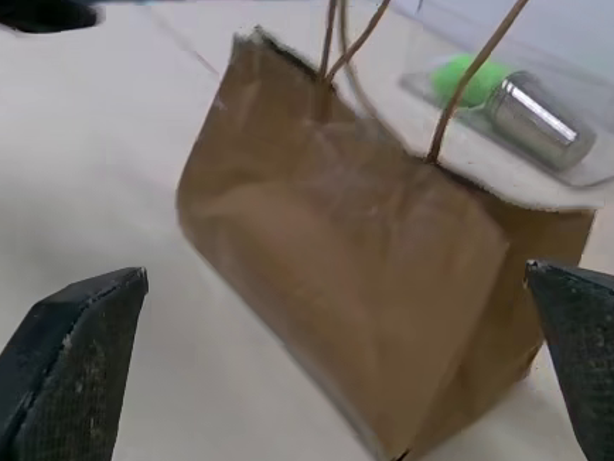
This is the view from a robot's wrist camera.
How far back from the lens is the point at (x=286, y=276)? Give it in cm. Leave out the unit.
27.6
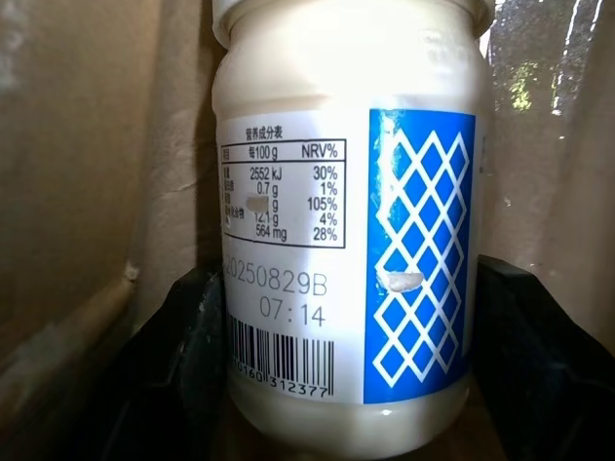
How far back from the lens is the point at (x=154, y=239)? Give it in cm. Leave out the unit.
9.0
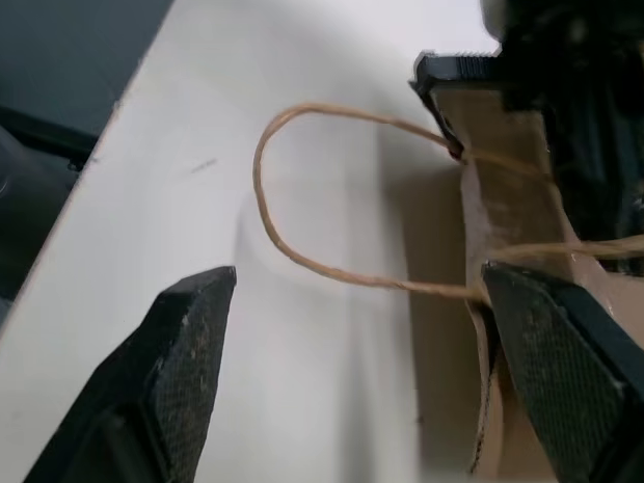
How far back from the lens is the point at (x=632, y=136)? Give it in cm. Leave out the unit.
12.6
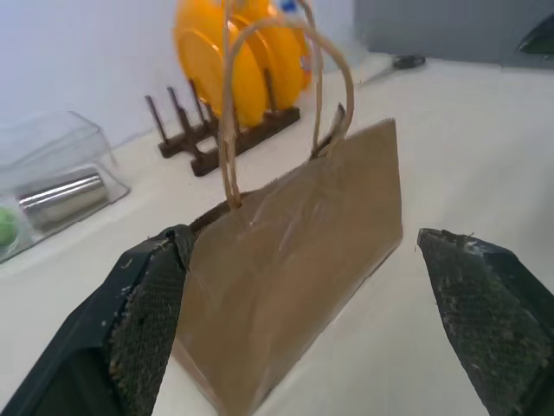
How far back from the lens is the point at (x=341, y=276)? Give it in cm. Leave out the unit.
26.0
